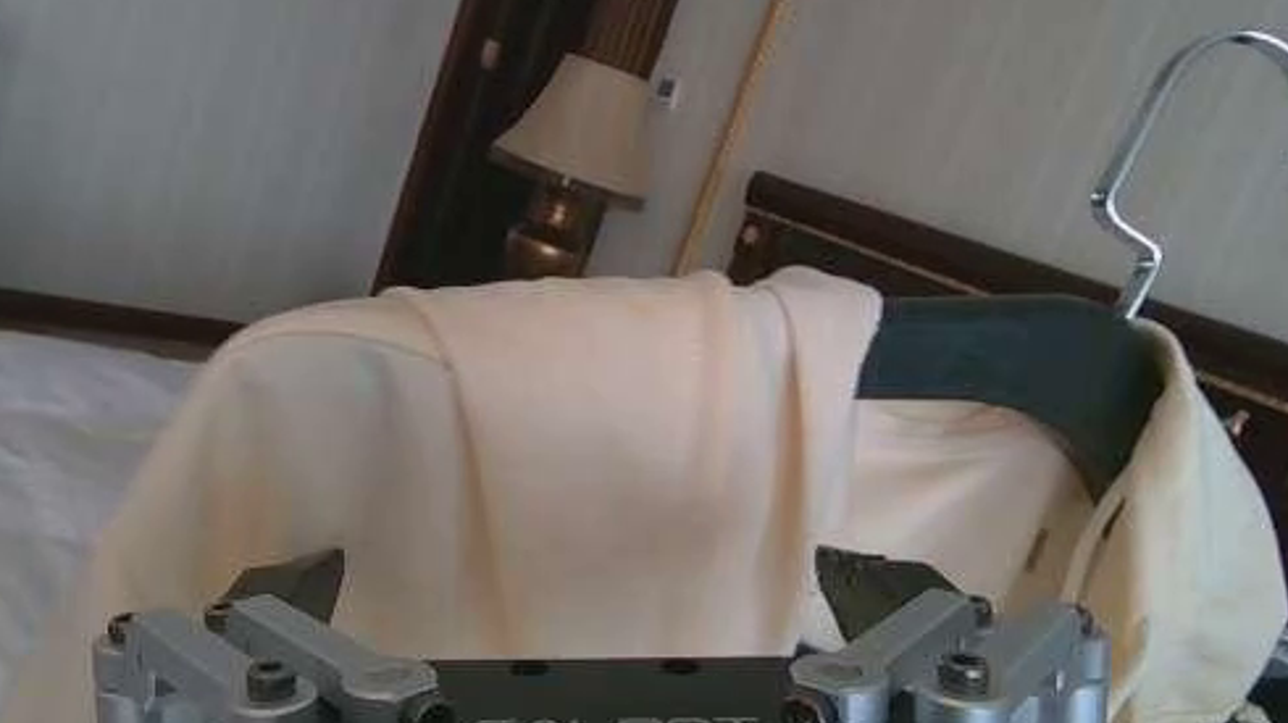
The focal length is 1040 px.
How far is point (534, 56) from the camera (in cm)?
379.3
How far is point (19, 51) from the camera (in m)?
3.127
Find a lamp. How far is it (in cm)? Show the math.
Location: (579, 140)
Endpoints: (505, 164), (644, 172)
Apparent size = √((644 − 505)² + (172 − 164)²) = 139 px
True size ≈ 36.1 cm
Distance = focal length × true size ÷ apparent size = 1040 × 36.1 ÷ 139 = 270.1 cm
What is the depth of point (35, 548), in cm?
101.8
